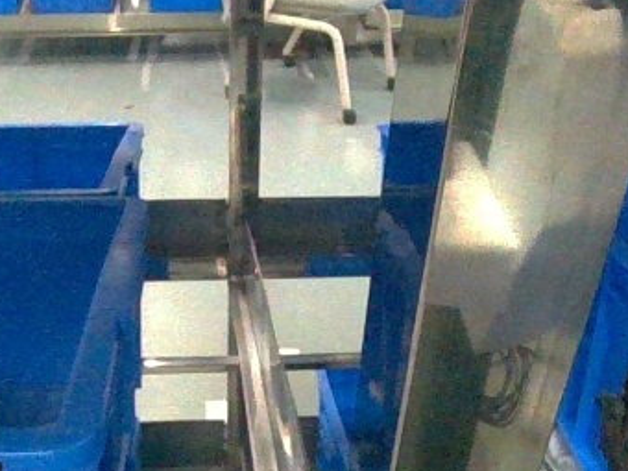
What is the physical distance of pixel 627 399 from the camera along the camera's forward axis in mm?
104

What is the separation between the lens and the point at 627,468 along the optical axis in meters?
0.104

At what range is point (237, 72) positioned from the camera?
911 mm

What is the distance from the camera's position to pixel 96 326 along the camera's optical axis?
14.72 inches

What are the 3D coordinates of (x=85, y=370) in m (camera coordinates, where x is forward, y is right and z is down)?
(0.325, -0.102, 0.060)

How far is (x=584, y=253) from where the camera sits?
0.150m

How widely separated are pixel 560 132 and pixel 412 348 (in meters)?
0.052

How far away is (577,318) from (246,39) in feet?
2.614

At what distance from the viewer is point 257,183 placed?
974 mm

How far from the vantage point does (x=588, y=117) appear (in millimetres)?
136

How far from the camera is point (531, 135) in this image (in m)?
0.136

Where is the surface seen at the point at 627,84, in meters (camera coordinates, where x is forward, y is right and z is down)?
(0.133, 0.053, -0.026)

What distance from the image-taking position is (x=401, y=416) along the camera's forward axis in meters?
0.168

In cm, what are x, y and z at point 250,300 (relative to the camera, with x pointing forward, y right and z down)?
(82.7, -7.2, 7.2)
